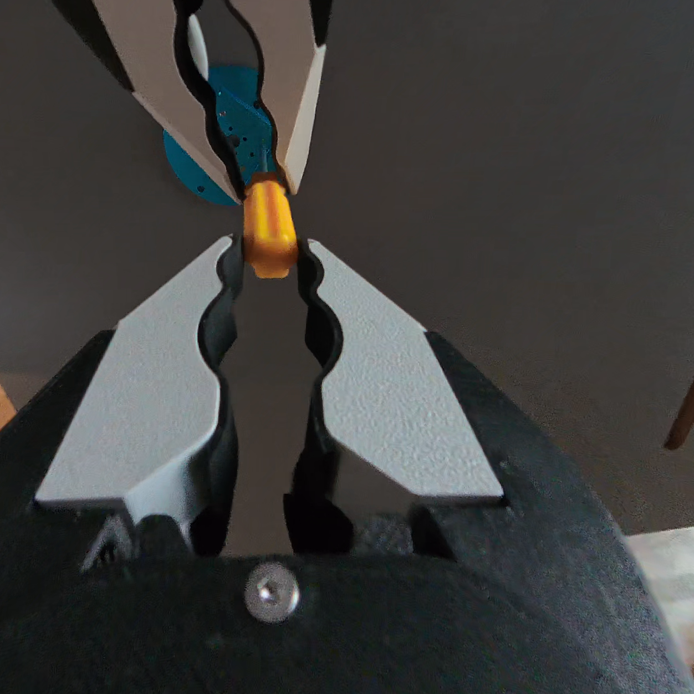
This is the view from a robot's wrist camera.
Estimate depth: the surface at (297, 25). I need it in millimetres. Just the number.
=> 126
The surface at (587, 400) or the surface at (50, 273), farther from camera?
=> surface at (587, 400)
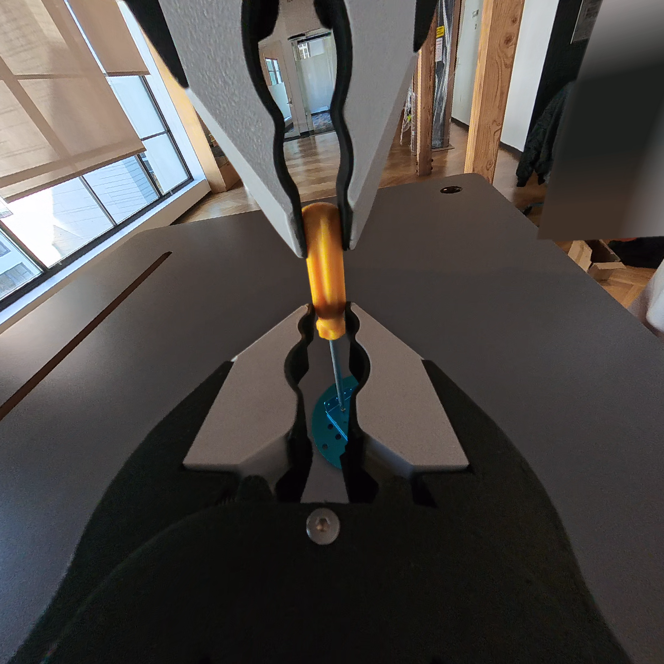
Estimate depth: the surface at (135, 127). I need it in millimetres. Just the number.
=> 4413
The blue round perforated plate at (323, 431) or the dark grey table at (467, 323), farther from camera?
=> dark grey table
